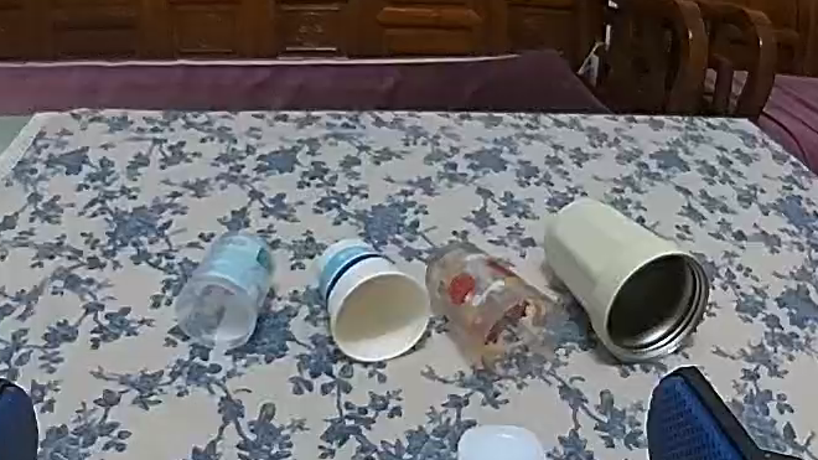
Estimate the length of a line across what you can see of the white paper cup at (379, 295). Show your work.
Actual span ≈ 6.9 cm
Endpoints: (327, 311), (422, 283)
Span in pixels = √((422 − 327)² + (311 − 283)²) = 99 px
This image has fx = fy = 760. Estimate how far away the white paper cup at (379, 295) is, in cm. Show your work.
Distance from the camera = focal length × actual span ÷ span in pixels = 760 × 6.9 ÷ 99 = 53.0 cm
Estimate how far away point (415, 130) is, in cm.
92.2
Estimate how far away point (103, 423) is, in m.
0.463
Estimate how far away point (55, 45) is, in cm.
157.4
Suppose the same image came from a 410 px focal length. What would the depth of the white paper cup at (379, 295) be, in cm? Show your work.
Distance from the camera = focal length × actual span ÷ span in pixels = 410 × 6.9 ÷ 99 = 28.6 cm
